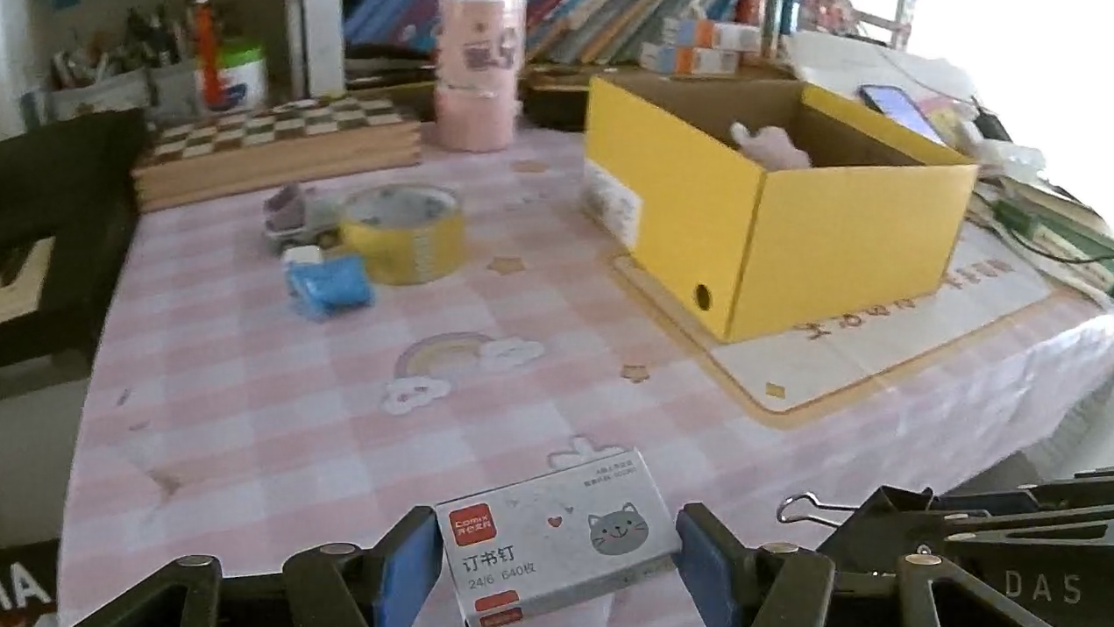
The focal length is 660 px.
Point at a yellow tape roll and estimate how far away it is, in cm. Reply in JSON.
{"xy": [404, 234], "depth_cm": 41.8}
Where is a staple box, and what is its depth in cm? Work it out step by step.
Pixel: (557, 550)
Opposite edges: (449, 571), (666, 505)
Apparent span = √((666 − 449)² + (571 − 505)²) = 227 px
Actual span ≈ 5.1 cm
Distance = focal length × actual span / apparent span = 660 × 5.1 / 227 = 14.8 cm
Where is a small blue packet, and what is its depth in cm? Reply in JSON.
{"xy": [329, 287], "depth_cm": 39.3}
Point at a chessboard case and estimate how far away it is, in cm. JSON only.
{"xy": [277, 151], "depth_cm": 54.8}
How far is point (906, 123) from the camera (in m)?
0.741
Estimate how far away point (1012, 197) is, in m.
0.633
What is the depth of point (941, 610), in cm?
8.0
